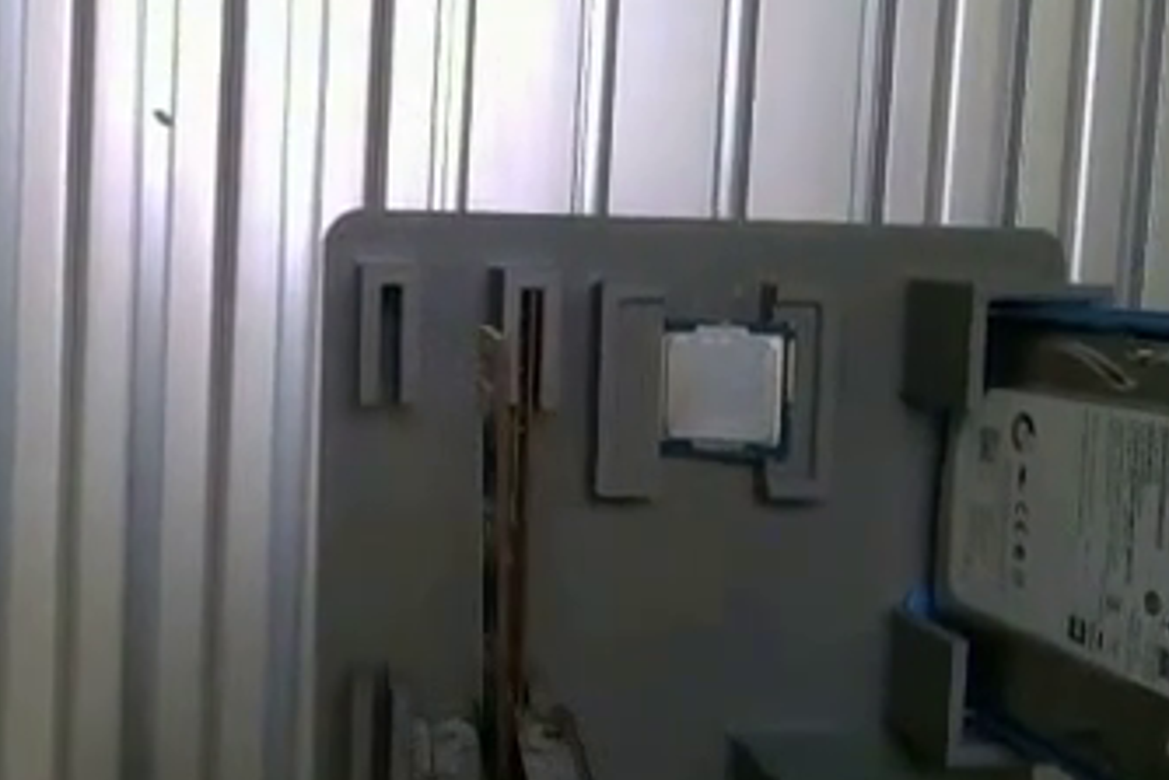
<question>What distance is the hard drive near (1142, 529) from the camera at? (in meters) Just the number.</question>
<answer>0.293</answer>
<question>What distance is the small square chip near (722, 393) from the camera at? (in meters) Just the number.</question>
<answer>0.370</answer>
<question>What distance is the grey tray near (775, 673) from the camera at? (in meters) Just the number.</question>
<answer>0.385</answer>
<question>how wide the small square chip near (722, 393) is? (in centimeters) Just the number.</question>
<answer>3.2</answer>
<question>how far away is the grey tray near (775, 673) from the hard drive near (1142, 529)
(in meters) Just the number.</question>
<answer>0.117</answer>
